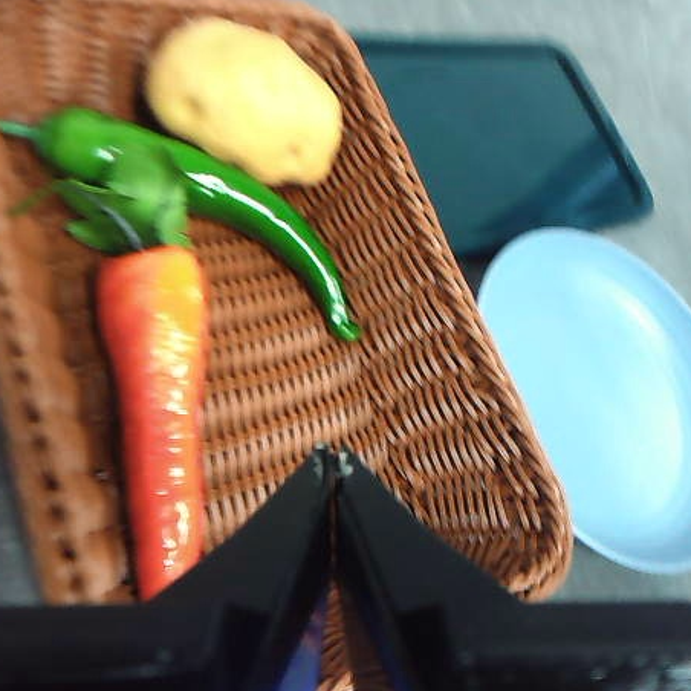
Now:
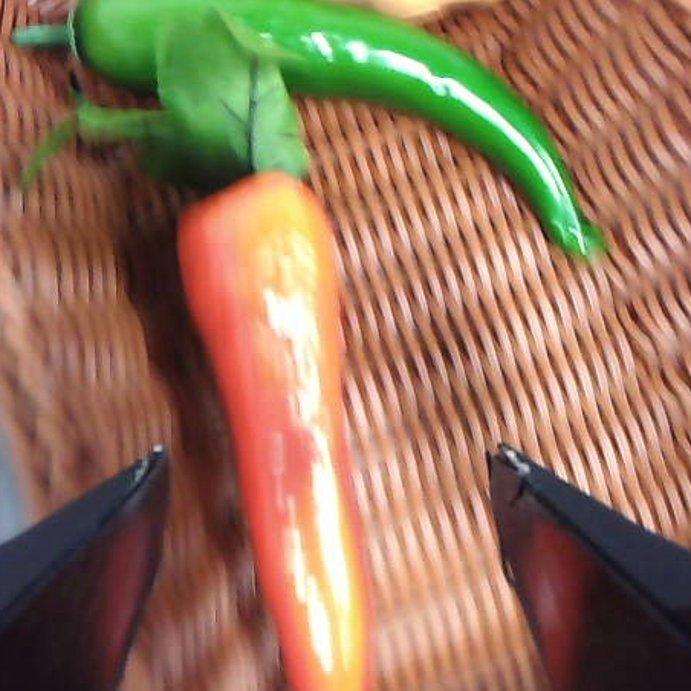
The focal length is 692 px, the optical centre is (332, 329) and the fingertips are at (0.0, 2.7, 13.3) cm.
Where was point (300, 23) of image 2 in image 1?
[200, 167]
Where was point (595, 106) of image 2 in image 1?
[360, 255]
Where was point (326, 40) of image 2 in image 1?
[213, 181]
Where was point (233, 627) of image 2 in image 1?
[101, 538]
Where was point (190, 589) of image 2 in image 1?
[78, 507]
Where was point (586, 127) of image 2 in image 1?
[354, 266]
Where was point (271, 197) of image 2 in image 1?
[172, 260]
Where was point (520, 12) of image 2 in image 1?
[321, 196]
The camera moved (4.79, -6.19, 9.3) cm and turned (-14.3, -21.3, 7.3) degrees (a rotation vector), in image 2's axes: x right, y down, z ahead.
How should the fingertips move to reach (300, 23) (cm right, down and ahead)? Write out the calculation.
Same point in image 1: (200, 167)
Lens distortion: small
With the camera's turn undone = (200, 167) rotated by (14.3, 21.3, -7.3) degrees = (427, -27)
Disparity in x = 427 - 300 = 127 px
Pixels from centre = 427 - 332 = 95 px
Depth = (focal length * move right - pixels from centre * move ahead) / disparity = (692 * 4.79 - 95 * 9.3) / 127 = (3314.68 - 883.5) / 127 = 2431.18 / 127 = 19.1 cm
Right of the camera = (x - centre x) * depth / focal length = (300 - 332) * 19.1 / 692 = -0.9 cm
Down from the camera = (y - centre y) * depth / focal length = (23 - 329) * 19.1 / 692 = -8.4 cm
From the fingertips = (right, down, depth) - fingertips = (-0.9, -8.4, 19.1) - (0.0, 2.7, 13.3) = (-0.9, -11.1, 5.8) cm
Would the fingertips close on that exact spot? no
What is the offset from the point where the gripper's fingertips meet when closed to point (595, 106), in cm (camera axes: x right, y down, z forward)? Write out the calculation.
Same point in image 1: (360, 255)
Lens distortion: small
With the camera's turn undone = (360, 255) rotated by (14.3, 21.3, -7.3) degrees = (622, 32)
Disparity in y = 32 - 106 = -74 px
Pixels from centre = 32 - 329 = -297 px
Depth = (focal length * move down - pixels from centre * move ahead) / disparity = (692 * (-6.19) - (-297) * 9.3) / (-74) = (-4283.48 - (-2762.1)) / (-74) = -1521.38 / (-74) = 20.6 cm
Right of the camera = (x - centre x) * depth / focal length = (595 - 332) * 20.6 / 692 = 7.8 cm
Down from the camera = (y - centre y) * depth / focal length = (106 - 329) * 20.6 / 692 = -6.6 cm
From the fingertips = (right, down, depth) - fingertips = (7.8, -6.6, 20.6) - (0.0, 2.7, 13.3) = (7.8, -9.3, 7.3) cm
Would the fingertips close on that exact spot? no
